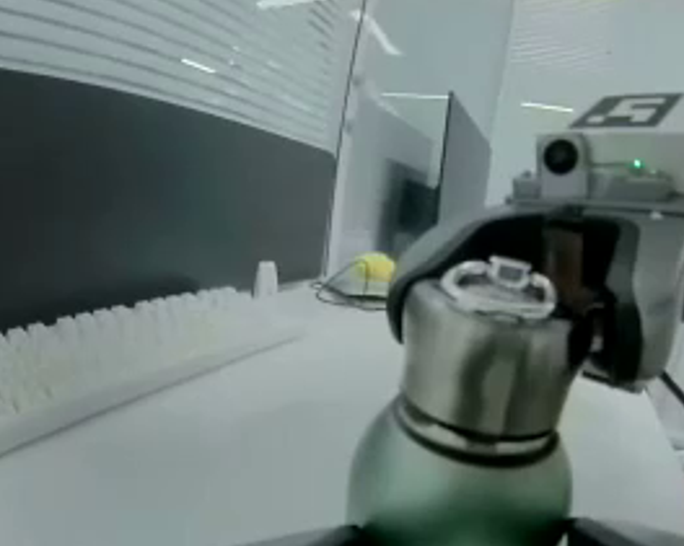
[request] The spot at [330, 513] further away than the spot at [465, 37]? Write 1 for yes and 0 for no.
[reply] 0
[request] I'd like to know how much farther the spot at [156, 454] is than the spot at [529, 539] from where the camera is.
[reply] The spot at [156, 454] is 149 millimeters farther back.
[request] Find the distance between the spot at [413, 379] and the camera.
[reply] Looks like 98 millimeters.
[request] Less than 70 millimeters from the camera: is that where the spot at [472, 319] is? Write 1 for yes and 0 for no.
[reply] 0
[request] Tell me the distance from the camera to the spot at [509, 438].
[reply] Its depth is about 87 millimeters.
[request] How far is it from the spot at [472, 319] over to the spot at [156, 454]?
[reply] That's roughly 231 millimeters.
